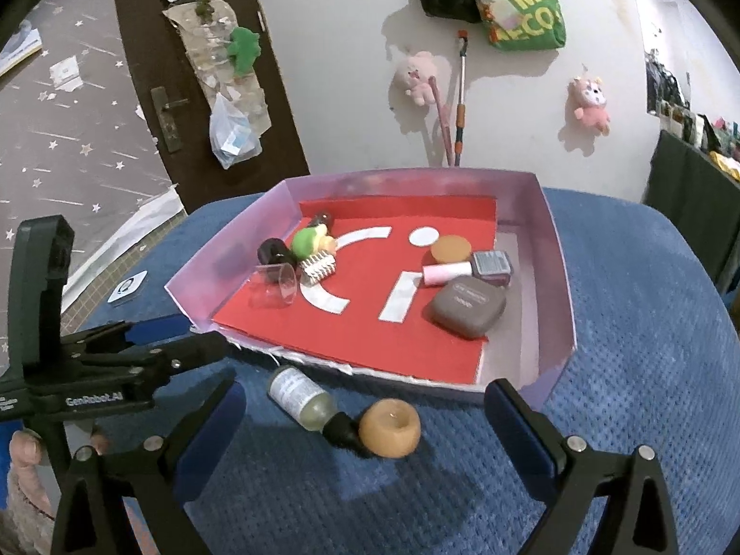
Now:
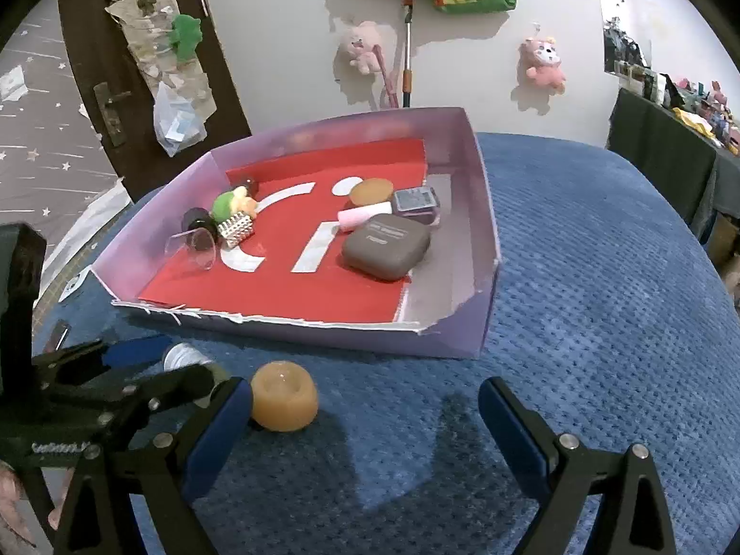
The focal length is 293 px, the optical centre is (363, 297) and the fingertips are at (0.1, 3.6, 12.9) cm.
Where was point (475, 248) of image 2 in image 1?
[540, 313]
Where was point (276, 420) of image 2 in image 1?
[385, 448]
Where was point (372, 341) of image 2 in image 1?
[464, 395]
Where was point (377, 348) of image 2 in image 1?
[461, 399]
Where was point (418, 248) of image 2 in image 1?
[496, 311]
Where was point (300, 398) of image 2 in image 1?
[407, 432]
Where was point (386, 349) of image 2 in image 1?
[468, 400]
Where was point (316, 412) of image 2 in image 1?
[417, 444]
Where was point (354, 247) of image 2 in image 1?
[442, 306]
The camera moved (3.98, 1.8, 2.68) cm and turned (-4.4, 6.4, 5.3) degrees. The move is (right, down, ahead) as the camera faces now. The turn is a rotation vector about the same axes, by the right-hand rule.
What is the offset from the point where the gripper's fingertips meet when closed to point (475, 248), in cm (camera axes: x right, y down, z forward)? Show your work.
Same point in image 1: (540, 313)
Lens distortion: too large to triangulate
Estimated depth ≈ 17.3 cm
Right of the camera ≈ 7.0 cm
Down from the camera ≈ -3.1 cm
Offset = (right, down, depth) - fingertips = (7.0, -3.1, 17.3) - (0.1, 3.6, 12.9) = (6.9, -6.7, 4.4) cm
Is that point where the fingertips would close? no
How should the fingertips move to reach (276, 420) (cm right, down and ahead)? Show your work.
Same point in image 1: (385, 448)
Lens distortion: too large to triangulate
Estimated depth ≈ 12.1 cm
Right of the camera ≈ -4.0 cm
Down from the camera ≈ 5.6 cm
Offset = (right, down, depth) - fingertips = (-4.0, 5.6, 12.1) - (0.1, 3.6, 12.9) = (-4.1, 2.0, -0.8) cm
Is that point where the fingertips would close? maybe
